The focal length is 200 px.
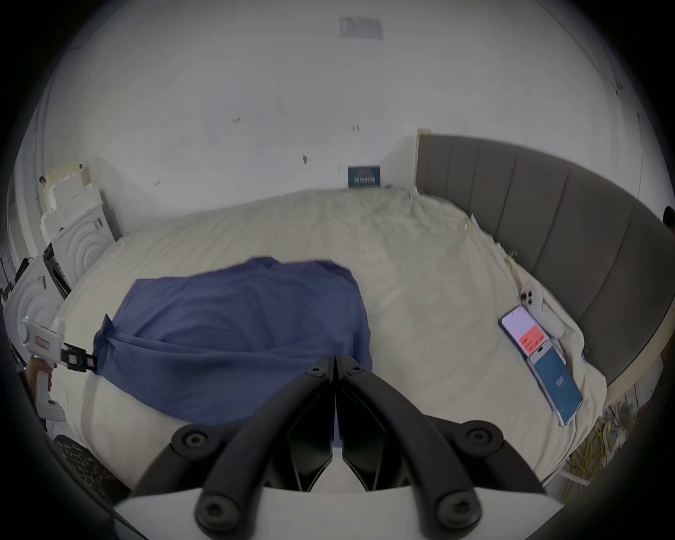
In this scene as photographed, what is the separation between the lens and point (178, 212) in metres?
0.987

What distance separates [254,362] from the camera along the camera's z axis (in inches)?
9.57

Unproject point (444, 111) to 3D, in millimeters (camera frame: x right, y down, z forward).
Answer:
(595, -889, 779)

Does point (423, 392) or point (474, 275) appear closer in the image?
point (423, 392)

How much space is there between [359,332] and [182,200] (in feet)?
4.308

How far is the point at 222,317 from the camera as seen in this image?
32.1 centimetres

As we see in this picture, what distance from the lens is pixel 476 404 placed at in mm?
181

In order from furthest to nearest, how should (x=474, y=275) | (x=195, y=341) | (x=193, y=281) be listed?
(x=193, y=281)
(x=474, y=275)
(x=195, y=341)

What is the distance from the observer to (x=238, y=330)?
29.9cm

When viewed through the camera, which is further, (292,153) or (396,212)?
(292,153)

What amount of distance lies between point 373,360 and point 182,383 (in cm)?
28.6

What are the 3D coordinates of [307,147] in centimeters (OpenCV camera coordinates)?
(-15.7, -63.1, 89.6)

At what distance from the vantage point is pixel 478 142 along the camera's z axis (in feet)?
1.398

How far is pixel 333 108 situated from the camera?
783 mm

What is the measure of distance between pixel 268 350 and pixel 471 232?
1.853 ft

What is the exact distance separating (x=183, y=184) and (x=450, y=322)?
55.45 inches

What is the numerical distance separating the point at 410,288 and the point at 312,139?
0.908 m

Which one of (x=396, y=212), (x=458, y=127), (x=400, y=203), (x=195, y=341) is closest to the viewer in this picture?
(x=195, y=341)

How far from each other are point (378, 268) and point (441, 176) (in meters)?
0.560

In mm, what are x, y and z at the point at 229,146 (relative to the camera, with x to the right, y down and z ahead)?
(-578, -662, 829)

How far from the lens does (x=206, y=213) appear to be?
913mm

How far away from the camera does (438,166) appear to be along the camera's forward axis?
67.8 centimetres

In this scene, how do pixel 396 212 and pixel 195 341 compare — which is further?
pixel 396 212
